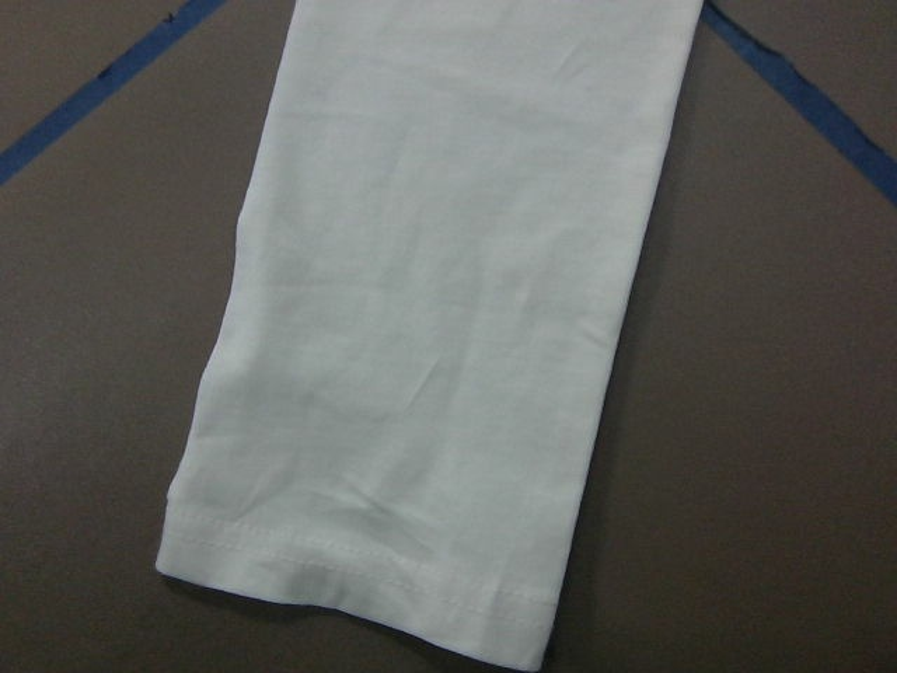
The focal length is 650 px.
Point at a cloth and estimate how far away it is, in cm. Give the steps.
Position in the image: (440, 227)
Endpoints: (237, 246), (616, 336)
Size in pixels = √((616 − 237)² + (336 − 246)²) = 390 px
Real size ≈ 12.0 cm
Distance = focal length × real size ÷ size in pixels = 650 × 12.0 ÷ 390 = 20.0 cm
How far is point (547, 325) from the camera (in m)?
0.19
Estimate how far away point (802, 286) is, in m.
0.19
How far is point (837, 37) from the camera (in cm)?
19.7
